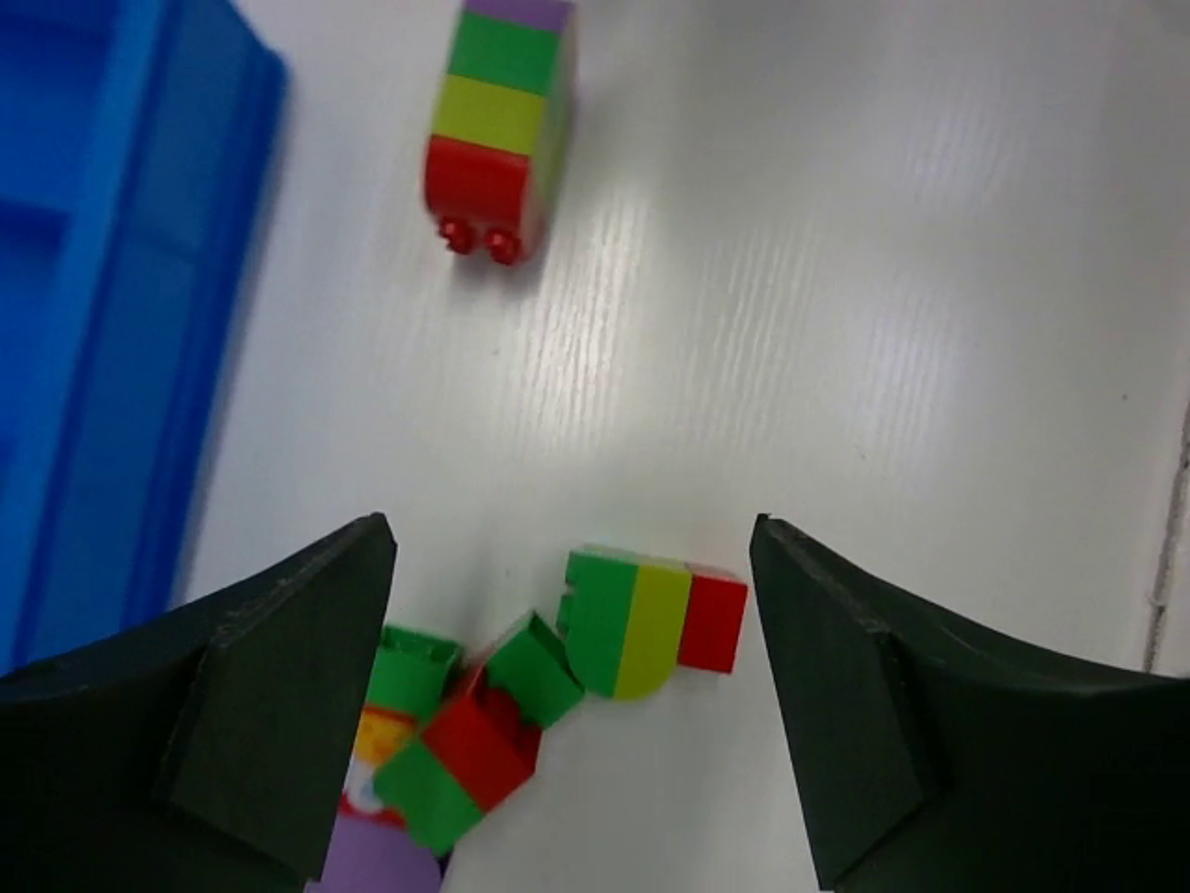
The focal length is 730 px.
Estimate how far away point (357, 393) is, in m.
0.277
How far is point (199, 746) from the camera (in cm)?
8.0
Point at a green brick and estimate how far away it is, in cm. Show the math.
Position in the image: (527, 665)
Edges: (504, 639), (571, 706)
Size in the image = sqrt((571 - 504)^2 + (706 - 639)^2) = 95 px
Real size ≈ 3.2 cm
Distance = focal length * real size / size in the image = 730 * 3.2 / 95 = 24.6 cm
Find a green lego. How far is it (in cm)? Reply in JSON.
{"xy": [415, 665], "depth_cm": 24.6}
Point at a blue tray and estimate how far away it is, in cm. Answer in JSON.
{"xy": [138, 103], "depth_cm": 19.5}
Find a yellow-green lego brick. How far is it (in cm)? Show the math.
Position in the image: (493, 116)
Edges: (439, 103), (540, 127)
Size in the image = sqrt((540 - 439)^2 + (127 - 103)^2) = 104 px
Real size ≈ 3.1 cm
Distance = focal length * real size / size in the image = 730 * 3.1 / 104 = 21.8 cm
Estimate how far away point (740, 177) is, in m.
0.279
